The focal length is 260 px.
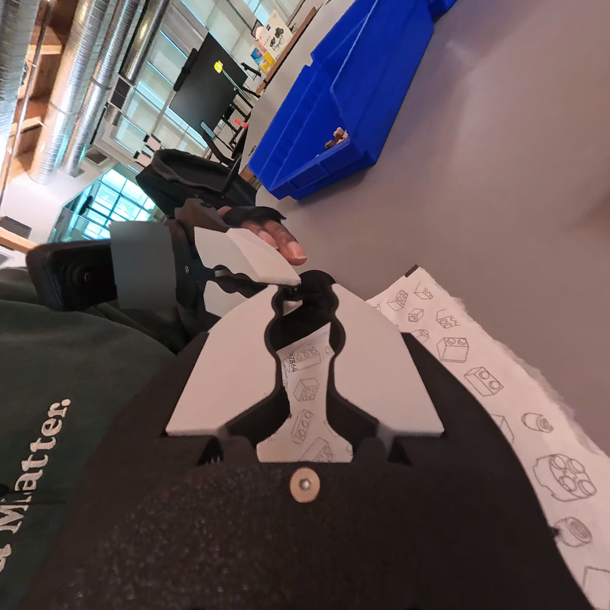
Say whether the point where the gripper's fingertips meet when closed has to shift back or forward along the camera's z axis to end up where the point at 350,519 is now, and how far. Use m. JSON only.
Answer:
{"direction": "back", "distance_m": 0.099}

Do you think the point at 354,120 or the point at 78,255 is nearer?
the point at 78,255

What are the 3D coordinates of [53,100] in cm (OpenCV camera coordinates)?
(-382.5, -310.6, 388.8)

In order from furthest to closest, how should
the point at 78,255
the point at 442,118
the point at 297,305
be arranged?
the point at 442,118 > the point at 78,255 > the point at 297,305

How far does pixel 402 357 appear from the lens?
8.4 centimetres

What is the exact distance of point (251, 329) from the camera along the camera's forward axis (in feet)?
0.31

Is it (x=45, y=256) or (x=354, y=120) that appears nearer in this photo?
(x=45, y=256)

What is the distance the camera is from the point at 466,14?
340mm

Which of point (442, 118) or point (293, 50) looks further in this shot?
point (293, 50)

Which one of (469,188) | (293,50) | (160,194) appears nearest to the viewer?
(469,188)

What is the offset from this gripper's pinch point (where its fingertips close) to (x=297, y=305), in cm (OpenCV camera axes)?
(-0.5, 0.9, 0.2)

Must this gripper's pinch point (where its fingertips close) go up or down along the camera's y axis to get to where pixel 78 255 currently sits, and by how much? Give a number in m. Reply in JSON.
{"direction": "up", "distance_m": 0.023}

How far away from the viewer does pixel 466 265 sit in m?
0.18

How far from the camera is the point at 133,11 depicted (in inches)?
152.96

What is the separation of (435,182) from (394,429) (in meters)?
0.25

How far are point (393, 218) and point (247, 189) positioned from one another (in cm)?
109.9

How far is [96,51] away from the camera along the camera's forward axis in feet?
12.43

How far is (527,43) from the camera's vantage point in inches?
9.30

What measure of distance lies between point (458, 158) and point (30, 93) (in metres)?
5.67

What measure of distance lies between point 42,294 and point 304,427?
0.617ft

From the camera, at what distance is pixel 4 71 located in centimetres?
251.2

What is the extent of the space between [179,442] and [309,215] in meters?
0.39

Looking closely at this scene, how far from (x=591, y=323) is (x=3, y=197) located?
614.5cm

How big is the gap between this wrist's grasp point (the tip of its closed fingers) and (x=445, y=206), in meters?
0.16

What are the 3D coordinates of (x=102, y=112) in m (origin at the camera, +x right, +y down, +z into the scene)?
(-3.725, -3.544, 4.714)

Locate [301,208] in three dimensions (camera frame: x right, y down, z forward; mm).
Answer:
(-6, -168, 445)

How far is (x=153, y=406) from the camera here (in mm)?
68
